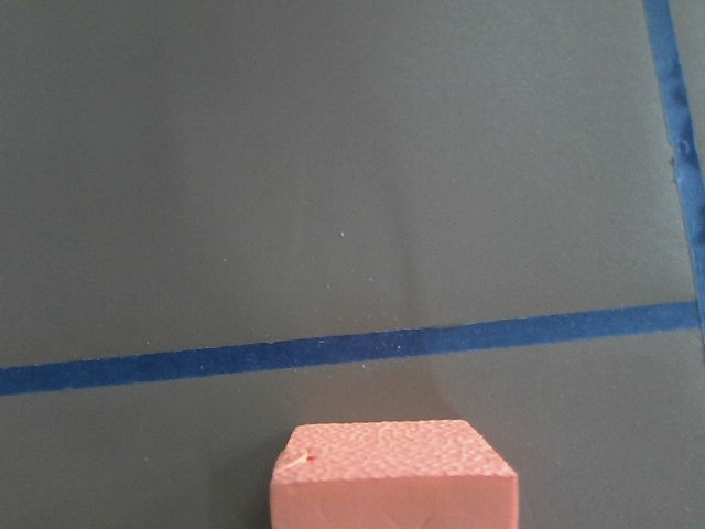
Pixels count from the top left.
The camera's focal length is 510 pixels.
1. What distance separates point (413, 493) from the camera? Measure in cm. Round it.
Approximately 12 centimeters.
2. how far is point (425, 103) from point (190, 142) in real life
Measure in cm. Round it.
Approximately 9 centimeters.
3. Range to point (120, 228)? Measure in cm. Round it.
Approximately 19 centimeters.
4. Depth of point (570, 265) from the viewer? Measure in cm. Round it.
Approximately 18 centimeters.
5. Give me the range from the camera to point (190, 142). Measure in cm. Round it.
Approximately 19 centimeters.
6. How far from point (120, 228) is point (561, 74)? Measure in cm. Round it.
Approximately 17 centimeters.
